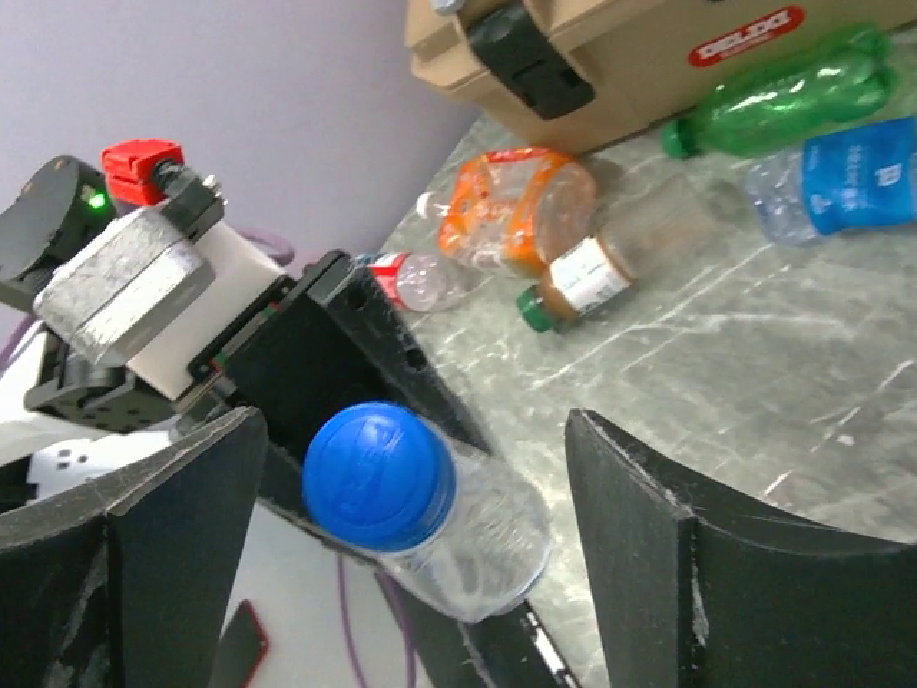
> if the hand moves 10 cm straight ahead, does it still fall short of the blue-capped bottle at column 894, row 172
yes
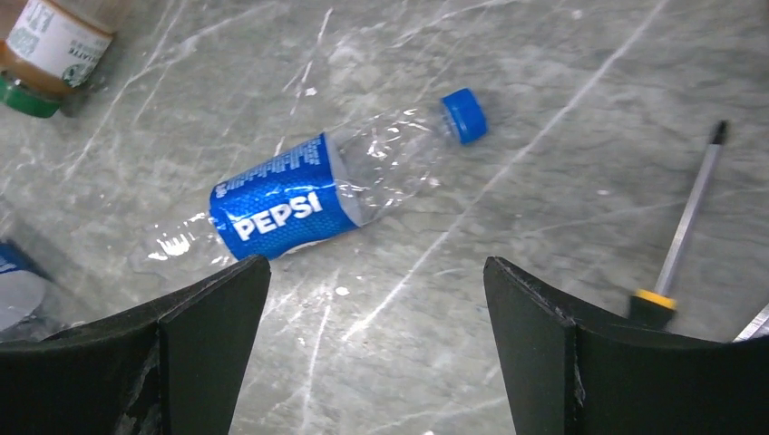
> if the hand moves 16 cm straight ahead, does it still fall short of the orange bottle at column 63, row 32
yes
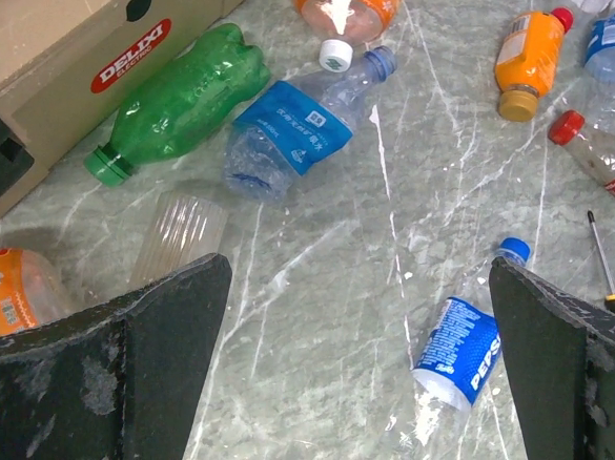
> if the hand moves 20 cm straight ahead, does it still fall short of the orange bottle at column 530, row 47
yes
